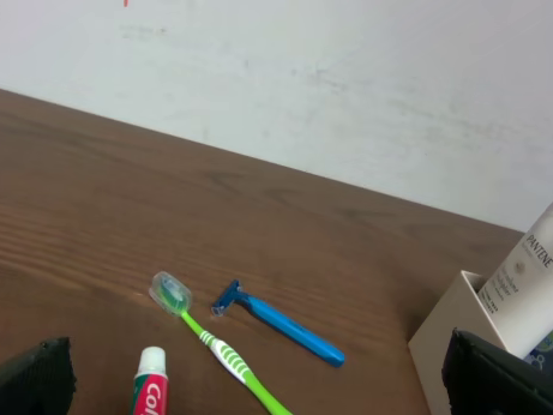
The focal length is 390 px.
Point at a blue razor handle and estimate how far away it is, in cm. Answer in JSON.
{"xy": [278, 322], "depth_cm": 32.3}
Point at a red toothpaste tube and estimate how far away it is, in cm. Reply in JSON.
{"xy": [150, 379], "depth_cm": 23.9}
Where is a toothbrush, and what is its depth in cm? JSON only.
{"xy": [169, 293], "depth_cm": 31.5}
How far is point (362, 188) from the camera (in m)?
0.636
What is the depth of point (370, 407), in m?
0.292
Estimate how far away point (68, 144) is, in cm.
50.0
